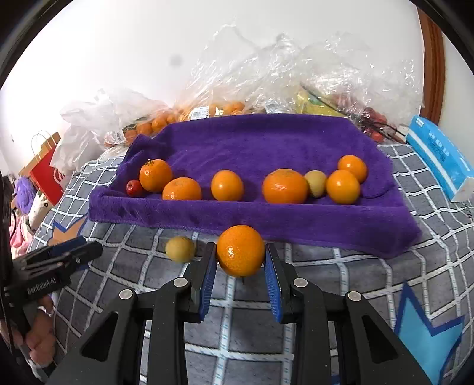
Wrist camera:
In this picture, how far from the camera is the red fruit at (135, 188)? About 203 mm
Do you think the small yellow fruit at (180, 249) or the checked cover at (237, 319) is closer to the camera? The checked cover
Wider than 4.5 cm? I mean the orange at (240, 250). No
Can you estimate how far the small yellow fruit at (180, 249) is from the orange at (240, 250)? About 65 mm
